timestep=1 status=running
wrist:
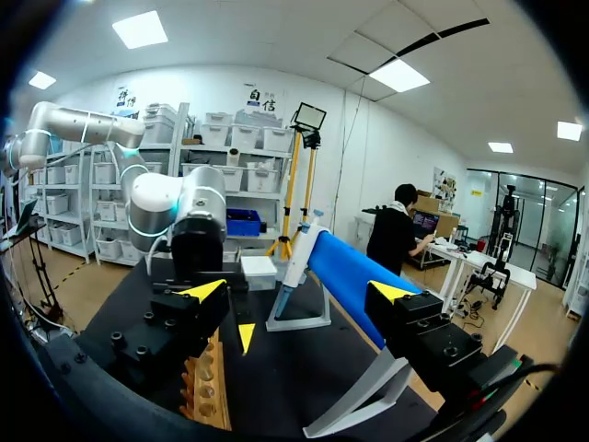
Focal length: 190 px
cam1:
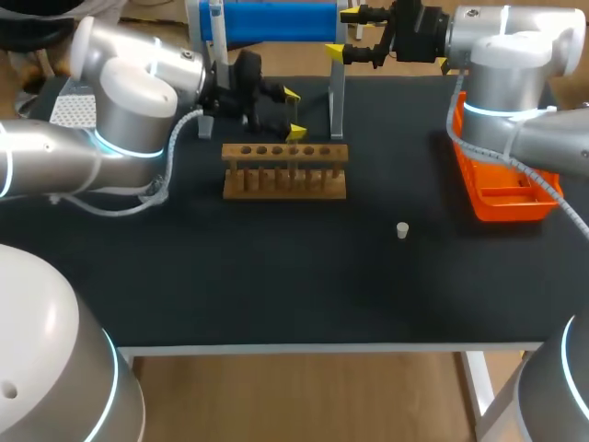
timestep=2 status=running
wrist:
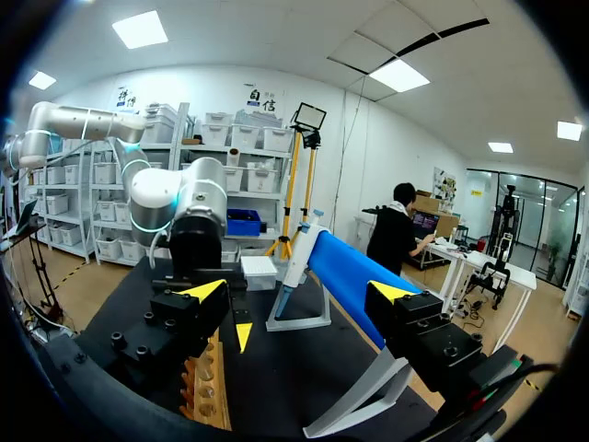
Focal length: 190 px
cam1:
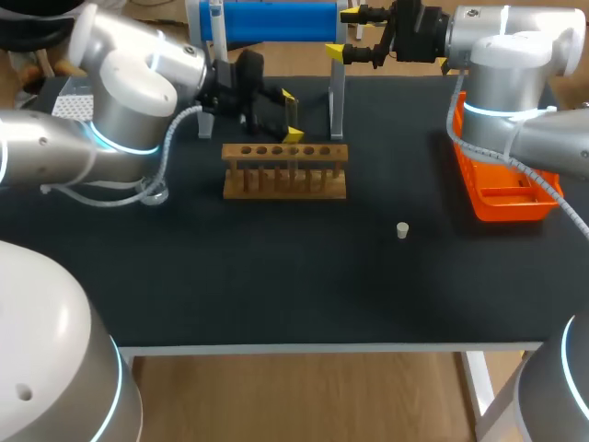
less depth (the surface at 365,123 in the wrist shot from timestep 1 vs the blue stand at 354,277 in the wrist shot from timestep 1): The blue stand at 354,277 in the wrist shot from timestep 1
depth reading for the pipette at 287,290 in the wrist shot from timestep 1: 335 millimetres
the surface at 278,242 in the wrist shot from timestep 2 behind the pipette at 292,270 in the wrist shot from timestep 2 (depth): 1549 millimetres
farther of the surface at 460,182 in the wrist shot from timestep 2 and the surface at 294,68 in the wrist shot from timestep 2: The surface at 460,182 in the wrist shot from timestep 2
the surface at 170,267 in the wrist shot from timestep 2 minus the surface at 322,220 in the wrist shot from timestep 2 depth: -2089 millimetres
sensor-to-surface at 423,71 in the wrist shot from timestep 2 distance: 1418 millimetres
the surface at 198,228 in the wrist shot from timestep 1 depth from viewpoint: 199 millimetres
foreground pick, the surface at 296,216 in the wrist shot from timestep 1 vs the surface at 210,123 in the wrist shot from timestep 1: The surface at 210,123 in the wrist shot from timestep 1
